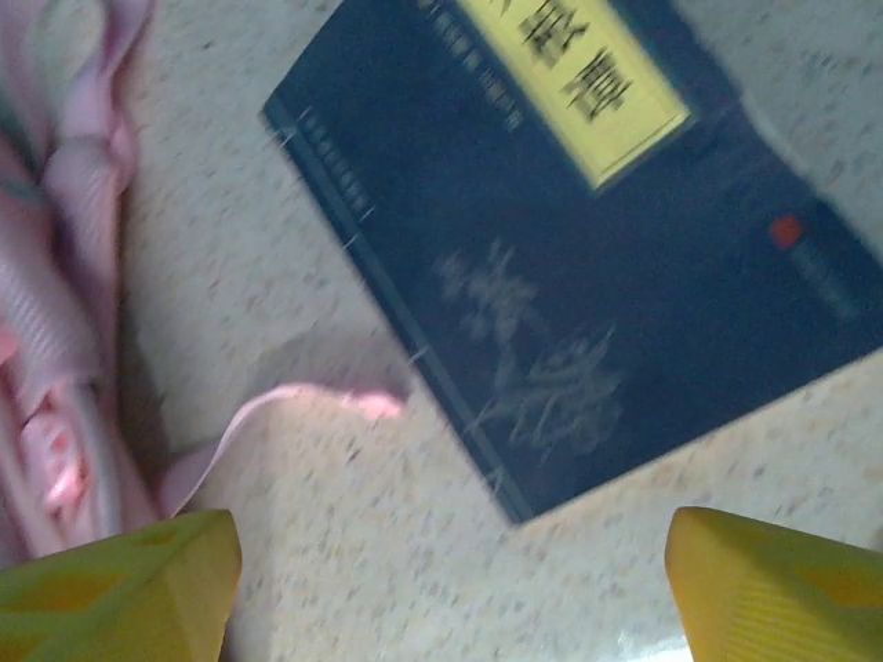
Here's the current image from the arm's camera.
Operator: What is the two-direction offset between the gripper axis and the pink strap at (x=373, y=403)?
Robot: 2.9 cm left, 4.3 cm down
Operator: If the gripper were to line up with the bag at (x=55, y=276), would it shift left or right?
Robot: left
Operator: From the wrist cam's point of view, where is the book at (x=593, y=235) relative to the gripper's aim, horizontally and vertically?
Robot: 4.4 cm right, 2.7 cm up
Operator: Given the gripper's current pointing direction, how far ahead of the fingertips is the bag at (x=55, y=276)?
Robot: 13.6 cm
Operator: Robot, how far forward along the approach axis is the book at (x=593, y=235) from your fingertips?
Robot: 9.2 cm
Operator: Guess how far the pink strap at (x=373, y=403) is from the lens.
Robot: 20.8 cm
